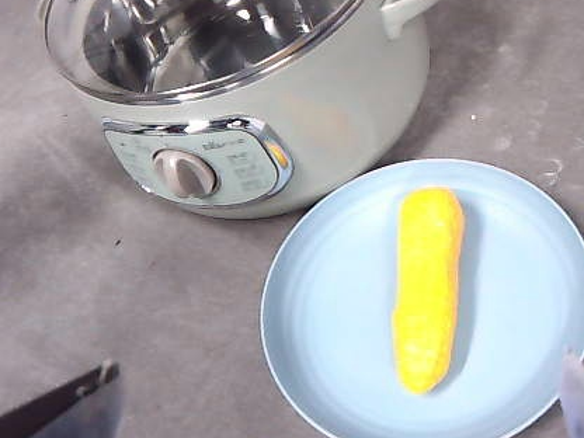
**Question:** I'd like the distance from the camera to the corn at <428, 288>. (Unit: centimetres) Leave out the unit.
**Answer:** 35.9

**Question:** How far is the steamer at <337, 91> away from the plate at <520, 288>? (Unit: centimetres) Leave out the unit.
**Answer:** 16.3

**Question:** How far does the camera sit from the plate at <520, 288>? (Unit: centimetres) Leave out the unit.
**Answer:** 37.3

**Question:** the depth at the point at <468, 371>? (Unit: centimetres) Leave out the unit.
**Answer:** 35.4

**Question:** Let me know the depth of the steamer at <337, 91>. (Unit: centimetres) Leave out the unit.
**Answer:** 38.6

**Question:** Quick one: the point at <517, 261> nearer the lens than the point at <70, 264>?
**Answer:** Yep

